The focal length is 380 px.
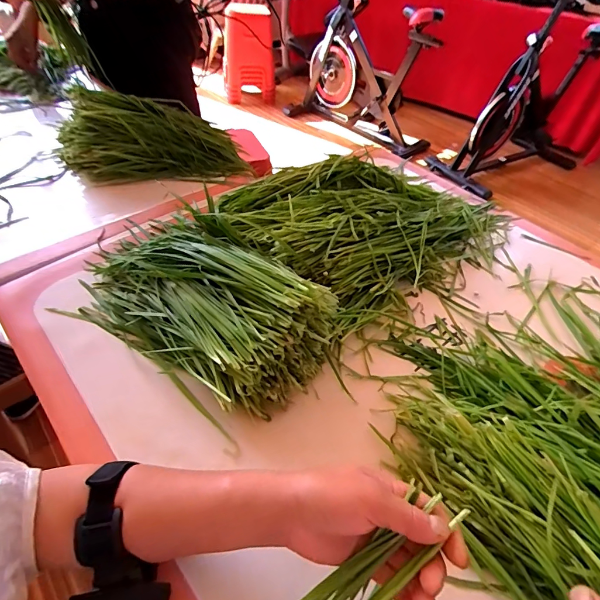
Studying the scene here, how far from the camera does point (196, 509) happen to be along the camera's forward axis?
0.917 feet

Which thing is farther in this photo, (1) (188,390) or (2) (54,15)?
(2) (54,15)

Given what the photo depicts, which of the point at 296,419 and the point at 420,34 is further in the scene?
the point at 420,34

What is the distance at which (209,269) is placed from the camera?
43.4cm

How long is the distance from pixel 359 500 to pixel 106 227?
540 mm

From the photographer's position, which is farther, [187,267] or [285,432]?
[187,267]

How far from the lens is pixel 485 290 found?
1.880 feet

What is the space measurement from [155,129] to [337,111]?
6.829 feet

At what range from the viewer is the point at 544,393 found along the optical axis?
438mm

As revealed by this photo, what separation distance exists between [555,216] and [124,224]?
2.299m

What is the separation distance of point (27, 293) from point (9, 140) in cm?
47.5

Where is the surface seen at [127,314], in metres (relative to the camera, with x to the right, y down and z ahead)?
(-0.209, 0.017, 0.461)

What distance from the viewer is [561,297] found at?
1.884 feet

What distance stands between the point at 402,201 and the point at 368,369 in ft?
1.037

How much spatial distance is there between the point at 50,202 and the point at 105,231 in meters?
0.156

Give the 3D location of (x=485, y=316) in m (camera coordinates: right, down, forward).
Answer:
(0.259, 0.023, 0.534)

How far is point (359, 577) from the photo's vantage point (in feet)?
0.898

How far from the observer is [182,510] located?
0.282m

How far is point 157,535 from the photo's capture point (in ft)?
0.913

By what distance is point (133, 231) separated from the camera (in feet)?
1.959

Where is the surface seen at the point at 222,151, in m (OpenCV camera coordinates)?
(-0.156, -0.299, 0.768)

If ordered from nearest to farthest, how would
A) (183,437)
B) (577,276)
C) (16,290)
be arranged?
(183,437) < (16,290) < (577,276)

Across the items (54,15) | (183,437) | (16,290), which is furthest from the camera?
(54,15)
